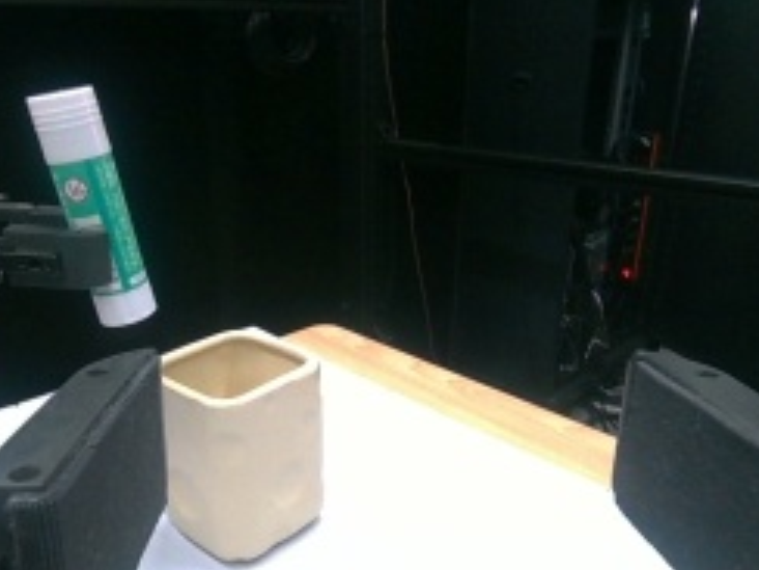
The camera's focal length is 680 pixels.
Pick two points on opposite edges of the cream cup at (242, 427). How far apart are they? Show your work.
Real span: about 13.6 cm
Edges: (238, 332), (248, 559)
Apparent span = sqrt((248 - 238)^2 + (559 - 332)^2) = 227 px
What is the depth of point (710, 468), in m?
0.075
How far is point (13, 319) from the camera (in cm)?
122.4
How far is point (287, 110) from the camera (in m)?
1.485
